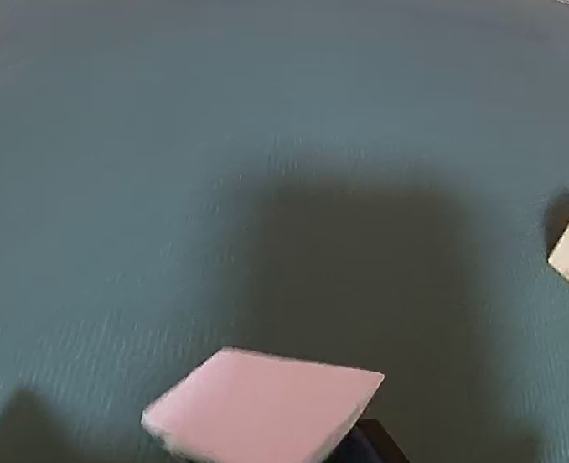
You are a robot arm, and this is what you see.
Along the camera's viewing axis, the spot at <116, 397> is thirteen centimetres out.
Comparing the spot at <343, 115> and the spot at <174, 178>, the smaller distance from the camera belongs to the spot at <174, 178>.
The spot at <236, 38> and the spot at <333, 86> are seven centimetres apart.
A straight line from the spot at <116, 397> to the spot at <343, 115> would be sixteen centimetres long.
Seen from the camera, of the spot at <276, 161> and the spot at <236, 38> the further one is the spot at <236, 38>.
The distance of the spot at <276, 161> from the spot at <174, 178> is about four centimetres.
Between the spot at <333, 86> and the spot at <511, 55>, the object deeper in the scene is the spot at <511, 55>.
